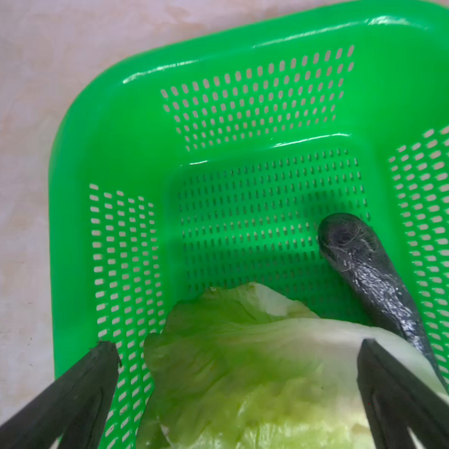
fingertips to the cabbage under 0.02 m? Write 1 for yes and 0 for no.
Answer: 0
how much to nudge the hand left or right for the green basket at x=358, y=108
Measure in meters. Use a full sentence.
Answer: The side-to-side move that centers the gripper on the green basket is 0.103 m to the right.
